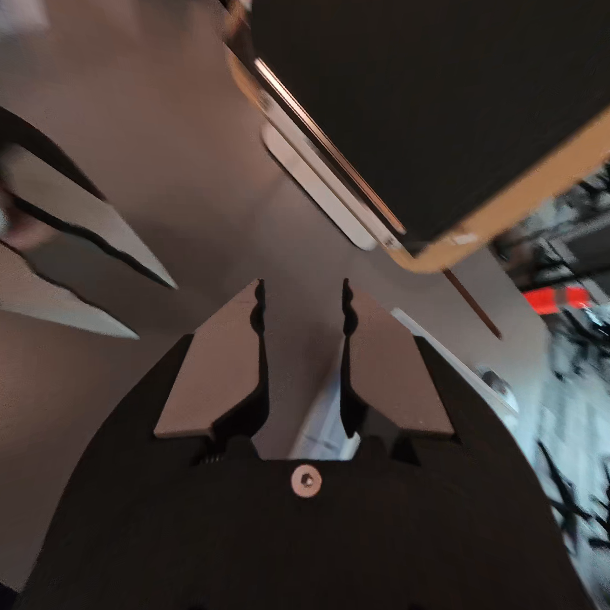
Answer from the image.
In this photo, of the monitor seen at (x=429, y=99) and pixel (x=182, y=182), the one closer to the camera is the monitor seen at (x=429, y=99).
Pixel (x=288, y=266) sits 334mm from the camera.
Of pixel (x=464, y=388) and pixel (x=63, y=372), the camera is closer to pixel (x=464, y=388).
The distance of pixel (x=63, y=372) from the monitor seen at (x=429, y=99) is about 400mm.
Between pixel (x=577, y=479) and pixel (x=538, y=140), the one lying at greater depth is pixel (x=577, y=479).
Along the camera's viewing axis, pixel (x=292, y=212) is 357mm out.
